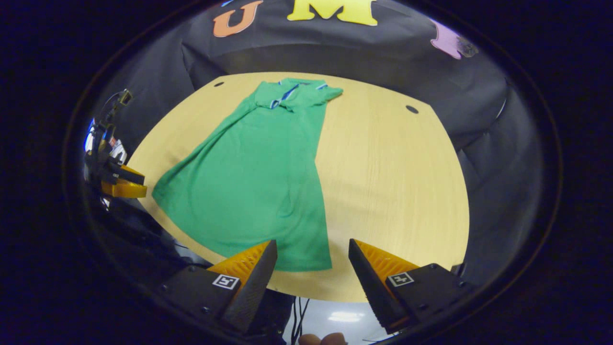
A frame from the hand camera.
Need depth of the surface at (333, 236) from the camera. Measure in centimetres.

19.8 centimetres

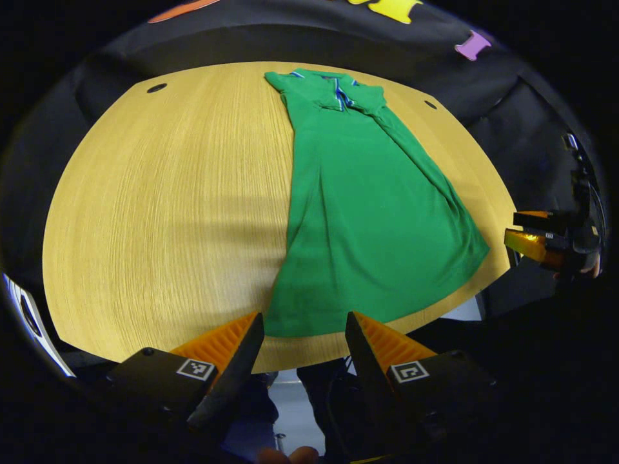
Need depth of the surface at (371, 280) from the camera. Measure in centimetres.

21.6 centimetres

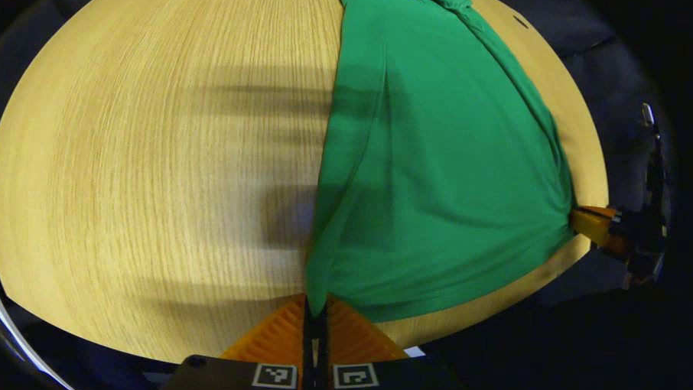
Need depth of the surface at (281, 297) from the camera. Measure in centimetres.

12.9 centimetres

